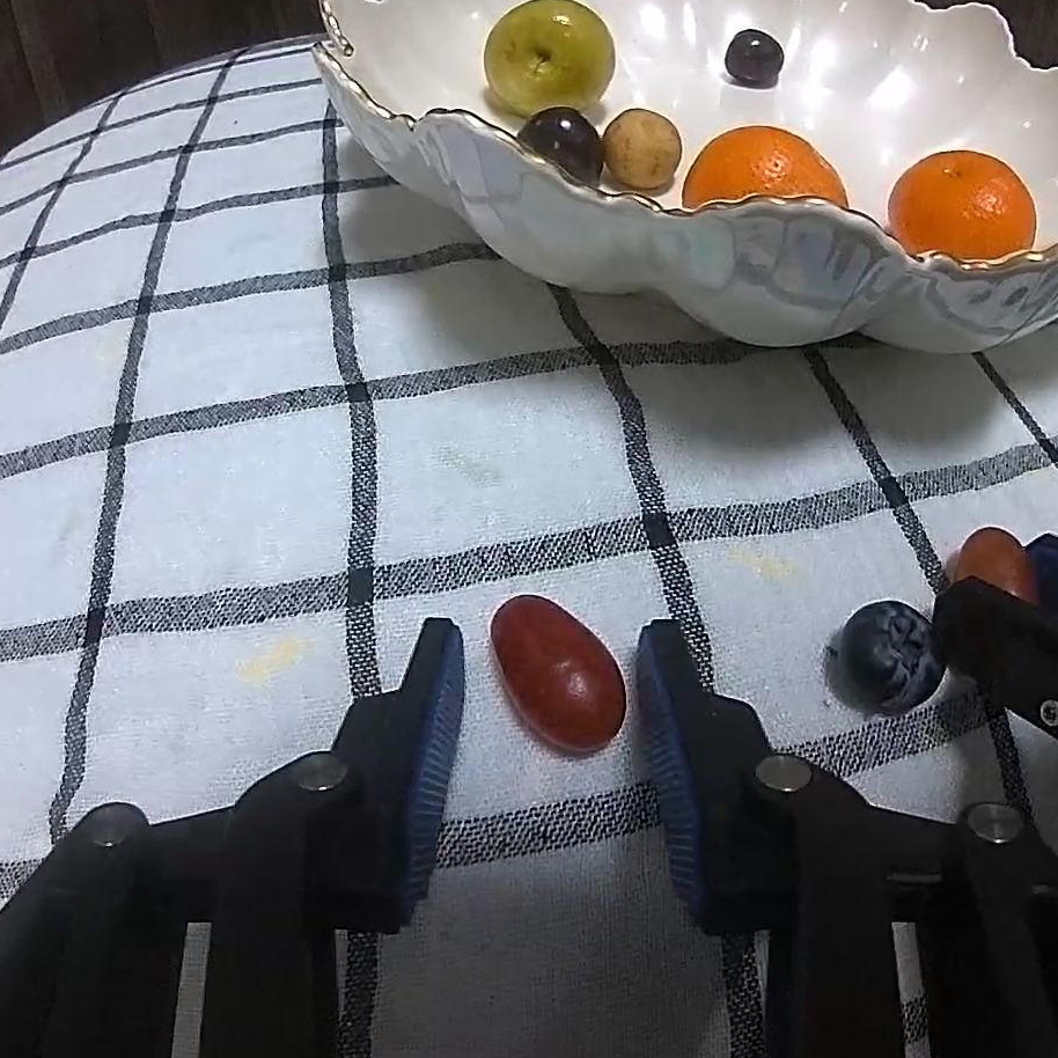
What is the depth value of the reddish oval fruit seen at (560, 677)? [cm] approximately 11.3 centimeters
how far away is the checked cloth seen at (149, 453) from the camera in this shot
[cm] approximately 15.3 centimeters
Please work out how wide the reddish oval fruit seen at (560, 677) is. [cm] approximately 1.8 centimeters
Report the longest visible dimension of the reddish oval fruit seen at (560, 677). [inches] approximately 1.2 inches
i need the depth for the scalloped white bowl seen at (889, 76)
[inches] approximately 10.3 inches
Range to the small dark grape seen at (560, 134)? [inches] approximately 7.8 inches
